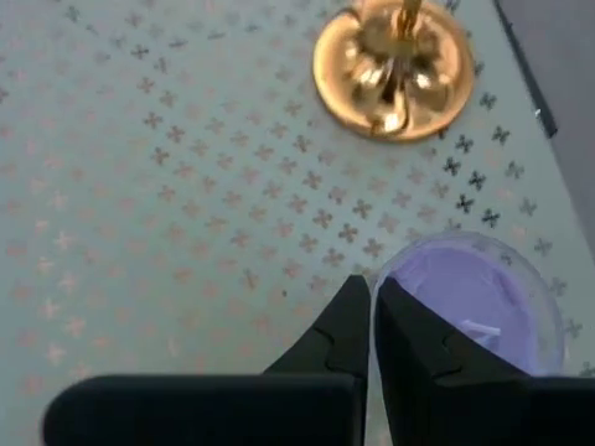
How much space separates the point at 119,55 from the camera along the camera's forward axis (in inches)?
6.62

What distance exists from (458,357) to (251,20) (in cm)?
15.6

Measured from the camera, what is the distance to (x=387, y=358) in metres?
0.083

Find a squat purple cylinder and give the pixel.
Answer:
(481, 304)

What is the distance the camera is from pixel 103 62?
168mm

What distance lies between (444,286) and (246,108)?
4.04 inches

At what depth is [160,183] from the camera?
0.498 ft

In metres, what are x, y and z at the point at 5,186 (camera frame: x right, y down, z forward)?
(-0.107, -0.013, 0.158)

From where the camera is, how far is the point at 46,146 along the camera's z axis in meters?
0.159

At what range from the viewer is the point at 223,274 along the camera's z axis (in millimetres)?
142

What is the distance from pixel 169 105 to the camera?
162 mm

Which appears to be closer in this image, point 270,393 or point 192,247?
point 270,393

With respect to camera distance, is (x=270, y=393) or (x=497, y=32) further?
(x=497, y=32)

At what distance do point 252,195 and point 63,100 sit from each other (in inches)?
3.31

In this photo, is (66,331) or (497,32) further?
(497,32)

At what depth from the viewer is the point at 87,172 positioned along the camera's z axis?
0.157 meters

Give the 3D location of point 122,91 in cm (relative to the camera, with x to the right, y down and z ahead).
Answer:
(-6.8, -5.2, 16.5)
